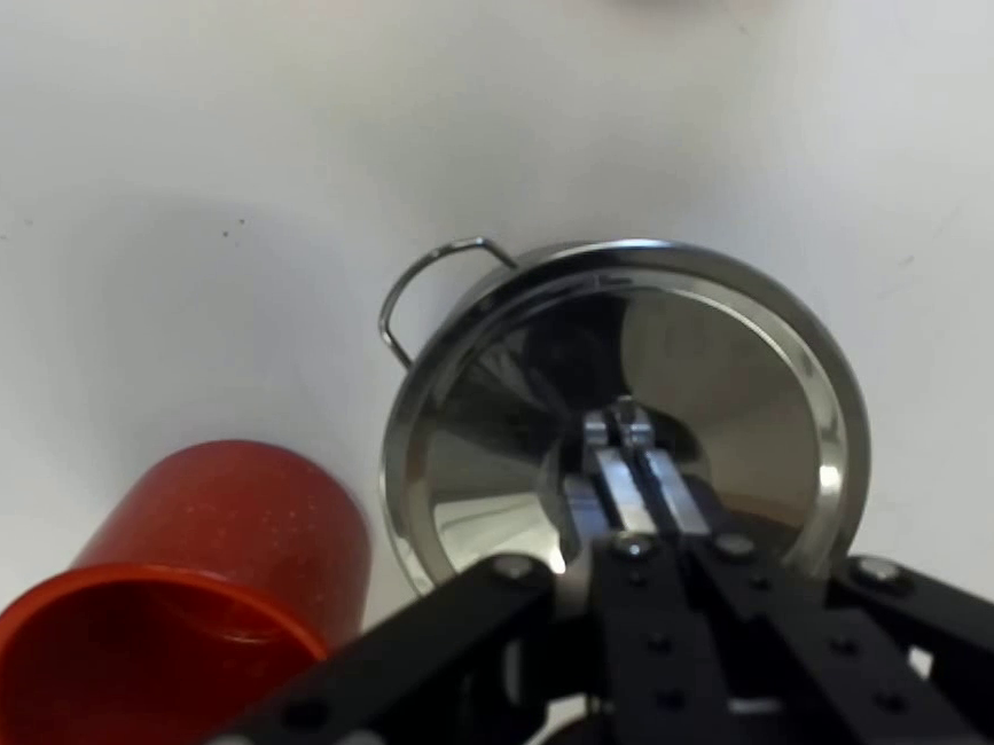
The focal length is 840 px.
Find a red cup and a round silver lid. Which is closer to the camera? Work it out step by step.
Red cup: pixel (99, 657), depth ≈ 24.5 cm
Round silver lid: pixel (654, 322), depth ≈ 18.0 cm
Compare the depths: 18.0 < 24.5
Closer to the camera: round silver lid
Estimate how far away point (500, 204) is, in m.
0.227
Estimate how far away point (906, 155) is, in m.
0.219
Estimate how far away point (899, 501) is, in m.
0.259
